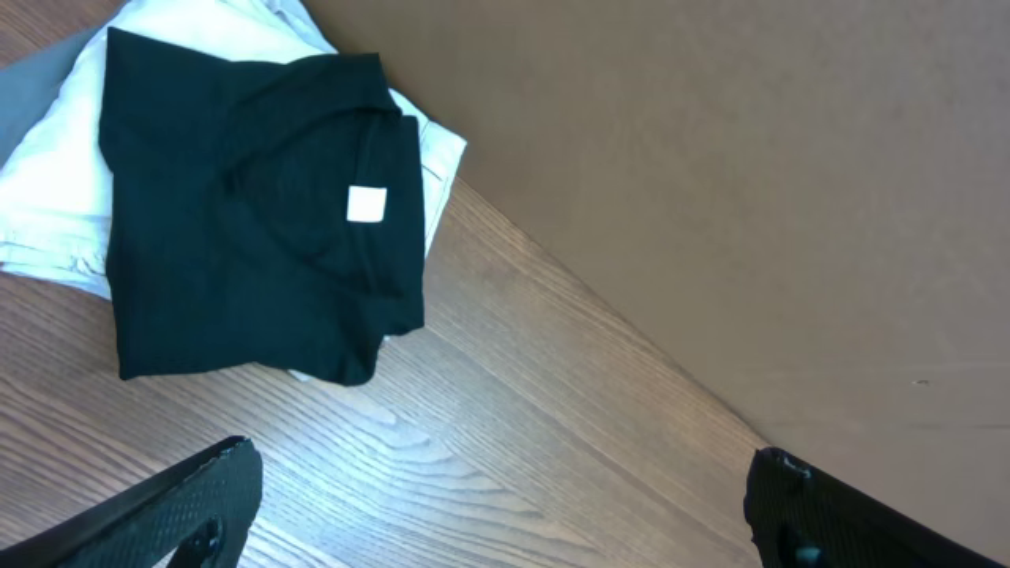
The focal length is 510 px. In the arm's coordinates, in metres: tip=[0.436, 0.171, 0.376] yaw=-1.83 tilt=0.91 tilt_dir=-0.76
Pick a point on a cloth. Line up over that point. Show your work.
Cloth: pixel (54, 174)
Spot straight below the gripper: (252, 450)
Gap right in the image ≈ -0.151 m
Gap up in the image ≈ 0.170 m
Image right, in the arm's axes = (cos(yaw), sin(yaw)) = (cos(-1.83), sin(-1.83)) = (-0.256, -0.967)
Image up, in the arm's axes = (-sin(yaw), cos(yaw)) = (0.967, -0.256)
Move = gap right × image right + gap up × image up = -0.151 × (-0.256, -0.967) + 0.170 × (0.967, -0.256) = (0.203, 0.102) m
Target = tip + move = (0.436, 0.171) + (0.203, 0.102) = (0.639, 0.273) m
Length of the move = √(0.203² + 0.102²) = 0.227 m
Lined up to begin with (within 0.02 m)? 0.227 ≥ 0.02, so no
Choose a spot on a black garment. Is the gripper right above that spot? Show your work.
Black garment: pixel (275, 284)
Spot straight below the gripper: (252, 450)
Gap right in the image ≈ -0.012 m (measured in the arm's xy plane; from this camera angle, the point appears right of the landing spot)
Gap up in the image ≈ 0.112 m
Image right, in the arm's axes = (cos(yaw), sin(yaw)) = (cos(-1.83), sin(-1.83)) = (-0.256, -0.967)
Image up, in the arm's axes = (-sin(yaw), cos(yaw)) = (0.967, -0.256)
Move = gap right × image right + gap up × image up = -0.012 × (-0.256, -0.967) + 0.112 × (0.967, -0.256) = (0.111, -0.017) m
Target = tip + move = (0.436, 0.171) + (0.111, -0.017) = (0.547, 0.154) m
Length of the move = √(0.111² + (-0.017)²) = 0.112 m
Lined up (within 0.02 m)? 0.112 ≥ 0.02, so no
